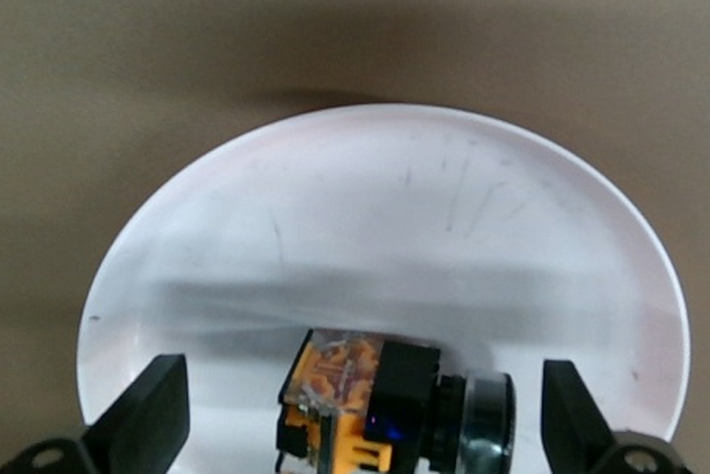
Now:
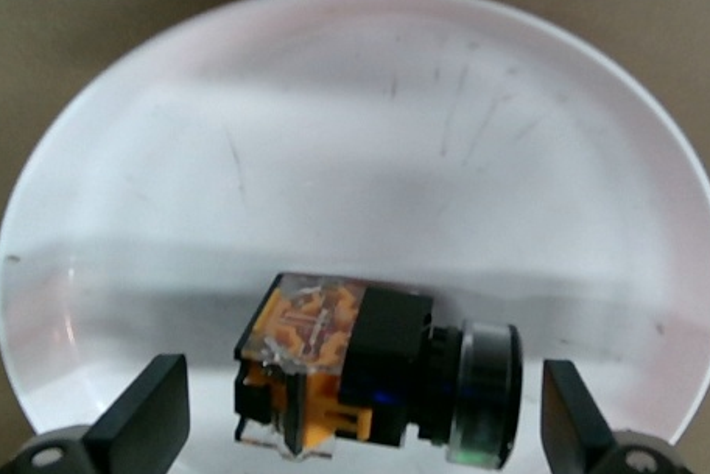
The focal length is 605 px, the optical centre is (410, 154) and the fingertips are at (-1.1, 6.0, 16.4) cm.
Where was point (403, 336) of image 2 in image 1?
[416, 383]
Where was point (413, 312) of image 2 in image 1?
[424, 362]
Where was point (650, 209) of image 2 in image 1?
[622, 275]
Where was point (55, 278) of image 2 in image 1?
[126, 332]
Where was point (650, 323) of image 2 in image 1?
[626, 369]
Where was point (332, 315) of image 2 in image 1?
[356, 365]
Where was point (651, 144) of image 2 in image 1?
[620, 223]
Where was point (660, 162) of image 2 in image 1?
[629, 238]
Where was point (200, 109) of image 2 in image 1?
[248, 193]
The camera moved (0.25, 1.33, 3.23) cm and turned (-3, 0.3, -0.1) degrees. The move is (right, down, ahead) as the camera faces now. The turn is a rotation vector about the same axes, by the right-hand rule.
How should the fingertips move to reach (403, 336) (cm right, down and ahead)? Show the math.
Match in image 1: (416, 383)
Lens distortion: small, but the parallax is too slight for a reliable depth
Depth: about 14.6 cm
Right of the camera = (x - centre x) * depth / focal length = (403 - 410) * 14.6 / 605 = -0.2 cm
Down from the camera = (y - centre y) * depth / focal length = (336 - 154) * 14.6 / 605 = 4.4 cm
Offset = (right, down, depth) - fingertips = (-0.2, 4.4, 14.6) - (-1.1, 6.0, 16.4) = (0.9, -1.6, -1.8) cm
Is that point where the fingertips would close? maybe
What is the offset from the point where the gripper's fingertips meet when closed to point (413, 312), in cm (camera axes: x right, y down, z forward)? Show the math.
Match in image 1: (424, 362)
Lens distortion: small
Without the rotation = (424, 362) rotated by (3, -0.3, 0.1) degrees = (420, 327)
Disparity in y = 327 - 312 = 15 px
Pixels from centre = 327 - 154 = 173 px
Depth = (focal length * move down - pixels from centre * move ahead) / disparity = (605 * 1.33 - 173 * 3.23) / 15 = (804.65 - 558.79) / 15 = 245.86 / 15 = 16.4 cm
Right of the camera = (x - centre x) * depth / focal length = (413 - 410) * 16.4 / 605 = 0.1 cm
Down from the camera = (y - centre y) * depth / focal length = (312 - 154) * 16.4 / 605 = 4.3 cm
Offset = (right, down, depth) - fingertips = (0.1, 4.3, 16.4) - (-1.1, 6.0, 16.4) = (1.2, -1.7, 0.0) cm
Is that point where the fingertips would close? maybe
